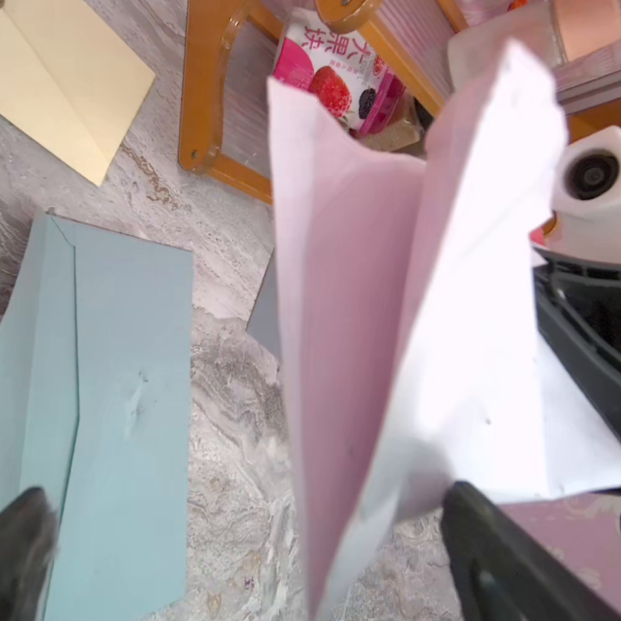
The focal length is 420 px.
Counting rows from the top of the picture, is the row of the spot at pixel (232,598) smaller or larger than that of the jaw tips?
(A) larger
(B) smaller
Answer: A
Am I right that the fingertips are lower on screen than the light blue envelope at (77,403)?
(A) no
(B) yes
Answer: B
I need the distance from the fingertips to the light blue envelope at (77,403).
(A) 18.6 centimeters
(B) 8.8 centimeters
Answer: A
